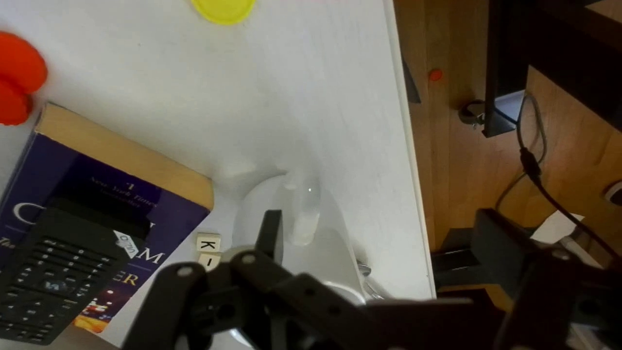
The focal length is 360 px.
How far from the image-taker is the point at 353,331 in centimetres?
7.5

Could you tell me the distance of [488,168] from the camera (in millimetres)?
1155

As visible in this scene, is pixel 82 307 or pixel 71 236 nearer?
pixel 71 236

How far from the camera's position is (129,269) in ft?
0.873

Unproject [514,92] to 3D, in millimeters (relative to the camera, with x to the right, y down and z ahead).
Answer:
(461, -194, 815)

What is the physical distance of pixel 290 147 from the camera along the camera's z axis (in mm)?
246

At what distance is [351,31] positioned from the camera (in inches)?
7.87

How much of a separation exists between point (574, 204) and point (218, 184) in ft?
4.929

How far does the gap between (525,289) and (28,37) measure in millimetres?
238

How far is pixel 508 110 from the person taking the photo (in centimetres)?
85.0

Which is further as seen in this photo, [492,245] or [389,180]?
[389,180]

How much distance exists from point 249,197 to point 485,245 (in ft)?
0.497

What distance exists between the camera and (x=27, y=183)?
20.4cm

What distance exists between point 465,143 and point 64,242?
1068mm

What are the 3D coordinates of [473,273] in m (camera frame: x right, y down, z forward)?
(0.674, 0.407, 1.503)

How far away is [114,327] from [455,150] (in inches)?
38.93

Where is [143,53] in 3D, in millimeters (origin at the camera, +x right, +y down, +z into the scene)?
(-92, -67, 192)

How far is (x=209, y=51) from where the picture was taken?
19.6 cm

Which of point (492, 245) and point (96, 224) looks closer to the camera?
point (492, 245)

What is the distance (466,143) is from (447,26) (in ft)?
1.229

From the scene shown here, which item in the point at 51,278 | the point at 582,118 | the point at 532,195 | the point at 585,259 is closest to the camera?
the point at 51,278

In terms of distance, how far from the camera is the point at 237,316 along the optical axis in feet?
0.377

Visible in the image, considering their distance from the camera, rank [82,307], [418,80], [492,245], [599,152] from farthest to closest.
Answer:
[599,152]
[418,80]
[82,307]
[492,245]
